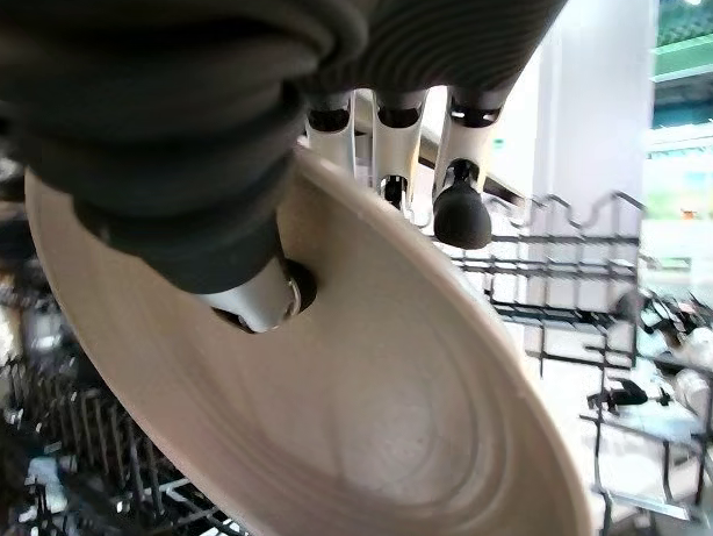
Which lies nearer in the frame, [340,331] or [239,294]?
[239,294]

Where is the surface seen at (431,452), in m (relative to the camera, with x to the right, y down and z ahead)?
(0.026, 0.064, 0.126)

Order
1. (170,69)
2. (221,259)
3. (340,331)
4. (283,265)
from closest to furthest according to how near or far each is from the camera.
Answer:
(170,69), (221,259), (283,265), (340,331)

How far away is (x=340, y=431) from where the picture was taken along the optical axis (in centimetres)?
14.4

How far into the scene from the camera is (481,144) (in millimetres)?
126

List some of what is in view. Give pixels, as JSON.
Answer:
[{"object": "cream plate", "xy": [335, 384]}]

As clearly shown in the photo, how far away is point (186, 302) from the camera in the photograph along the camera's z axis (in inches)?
5.91

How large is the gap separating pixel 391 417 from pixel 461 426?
0.087 feet

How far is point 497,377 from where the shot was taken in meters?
0.10

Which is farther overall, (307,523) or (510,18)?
(307,523)

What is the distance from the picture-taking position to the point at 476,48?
7.3cm

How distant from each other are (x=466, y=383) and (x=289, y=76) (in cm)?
9.0

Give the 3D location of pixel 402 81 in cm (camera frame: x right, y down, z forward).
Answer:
(1.0, -4.0, 8.2)

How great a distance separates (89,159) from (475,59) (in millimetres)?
71

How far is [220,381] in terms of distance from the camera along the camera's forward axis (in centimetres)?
16.1

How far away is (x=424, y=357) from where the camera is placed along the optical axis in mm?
114

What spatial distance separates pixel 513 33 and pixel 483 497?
125 millimetres

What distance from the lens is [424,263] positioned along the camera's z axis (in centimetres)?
7.3
